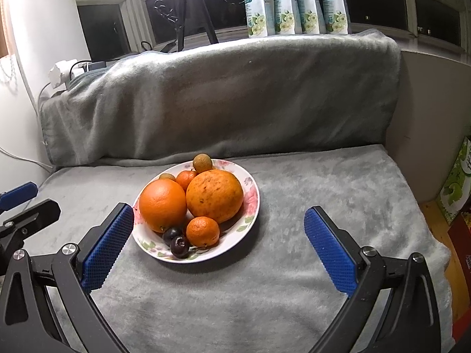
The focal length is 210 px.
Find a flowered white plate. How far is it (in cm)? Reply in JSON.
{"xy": [233, 229], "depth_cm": 22.8}
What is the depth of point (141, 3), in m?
0.876
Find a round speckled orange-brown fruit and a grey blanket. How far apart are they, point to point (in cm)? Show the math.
Round speckled orange-brown fruit: pixel (215, 195), depth ≈ 22.9 cm
Grey blanket: pixel (274, 94), depth ≈ 30.2 cm
Offset in the image plane ≈ 16.4 cm
Depth offset = 30.2 - 22.9 = 7.3 cm
Distance = sqrt(offset in the image plane^2 + depth offset^2) = sqrt(16.4^2 + 7.3^2) = 18.0 cm
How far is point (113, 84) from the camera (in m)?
0.337
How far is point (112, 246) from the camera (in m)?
0.082
